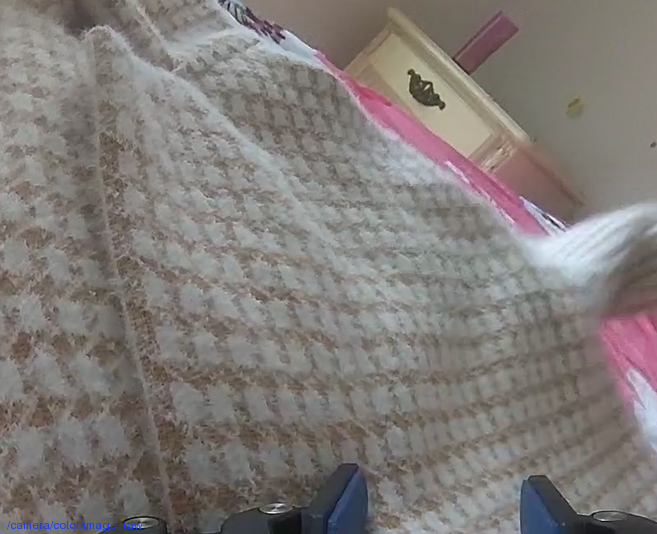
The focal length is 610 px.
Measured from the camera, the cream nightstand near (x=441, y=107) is 1.260 m away.
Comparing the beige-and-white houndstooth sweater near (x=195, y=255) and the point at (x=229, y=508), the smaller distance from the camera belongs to the point at (x=229, y=508).
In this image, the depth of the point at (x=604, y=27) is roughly 1.458 m.
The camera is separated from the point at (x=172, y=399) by 0.126 m.
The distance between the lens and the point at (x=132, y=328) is 0.127 m.
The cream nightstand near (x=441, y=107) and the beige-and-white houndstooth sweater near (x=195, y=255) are 1.191 m apart.
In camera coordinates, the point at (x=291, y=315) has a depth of 0.162 m.
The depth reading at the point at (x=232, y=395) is 0.136 m.
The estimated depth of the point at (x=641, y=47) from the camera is 1.384 m.
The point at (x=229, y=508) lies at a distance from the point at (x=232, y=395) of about 0.026 m.
